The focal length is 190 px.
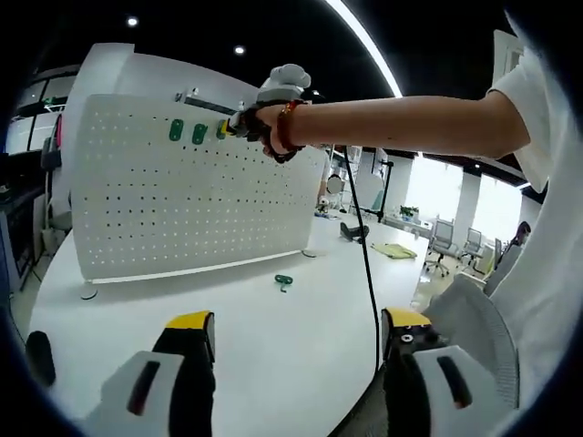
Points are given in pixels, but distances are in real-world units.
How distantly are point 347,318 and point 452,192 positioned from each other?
587.3cm

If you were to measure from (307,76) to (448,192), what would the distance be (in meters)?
5.944

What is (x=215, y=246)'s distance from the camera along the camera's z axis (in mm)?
438

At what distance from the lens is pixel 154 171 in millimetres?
285

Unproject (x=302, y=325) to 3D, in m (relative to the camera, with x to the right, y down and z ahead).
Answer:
(0.014, 0.191, 0.322)

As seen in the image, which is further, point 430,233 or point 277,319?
point 430,233

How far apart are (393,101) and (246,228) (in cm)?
43.8

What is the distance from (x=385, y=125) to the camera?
152 mm

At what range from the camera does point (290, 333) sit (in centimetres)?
29.5

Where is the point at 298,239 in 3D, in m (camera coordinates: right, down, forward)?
(0.011, 0.061, 0.676)

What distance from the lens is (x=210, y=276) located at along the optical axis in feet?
1.360

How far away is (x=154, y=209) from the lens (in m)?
0.306

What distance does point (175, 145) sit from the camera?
0.300 metres

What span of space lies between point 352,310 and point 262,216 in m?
0.338

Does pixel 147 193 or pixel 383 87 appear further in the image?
pixel 383 87

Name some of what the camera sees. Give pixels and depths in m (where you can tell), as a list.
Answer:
- white bench (273, 337): 0.279 m
- red bead bracelet (283, 127)

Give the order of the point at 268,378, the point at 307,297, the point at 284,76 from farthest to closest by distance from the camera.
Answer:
the point at 307,297, the point at 284,76, the point at 268,378

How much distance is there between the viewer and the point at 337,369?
225mm
